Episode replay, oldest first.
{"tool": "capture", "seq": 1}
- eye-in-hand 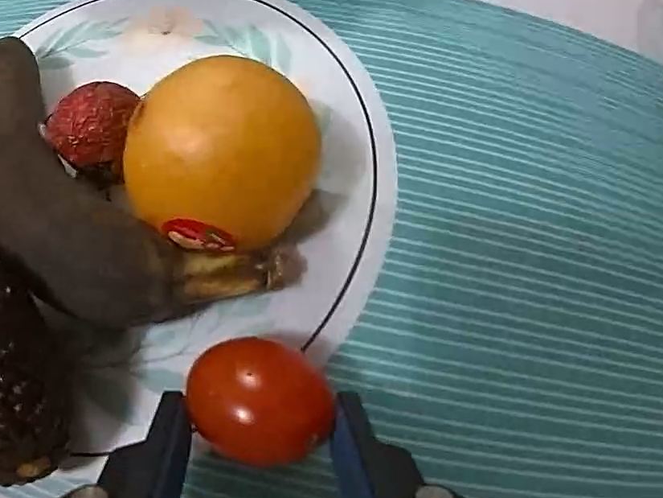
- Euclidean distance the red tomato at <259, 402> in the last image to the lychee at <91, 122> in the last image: 95 millimetres.
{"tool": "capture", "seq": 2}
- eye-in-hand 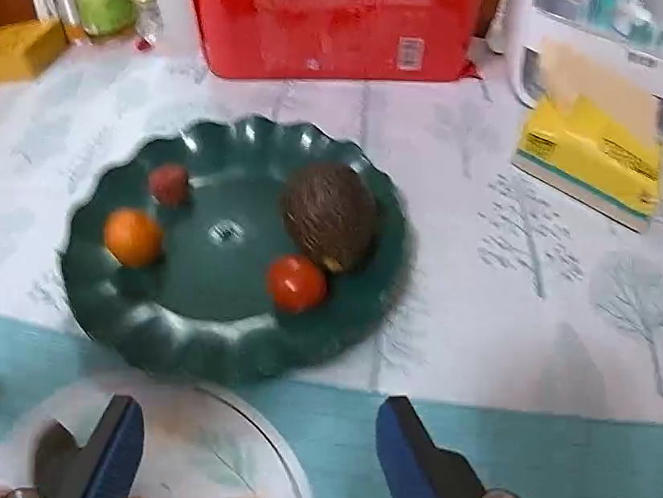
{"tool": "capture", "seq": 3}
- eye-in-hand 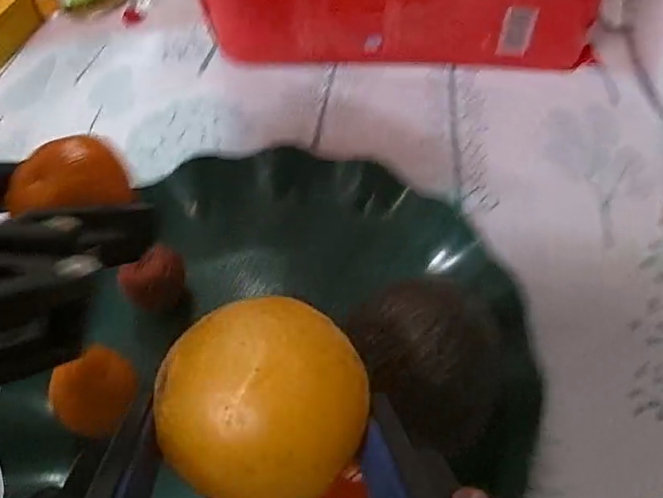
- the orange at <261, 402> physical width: 48 millimetres.
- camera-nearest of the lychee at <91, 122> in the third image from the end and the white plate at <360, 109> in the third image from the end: The lychee.
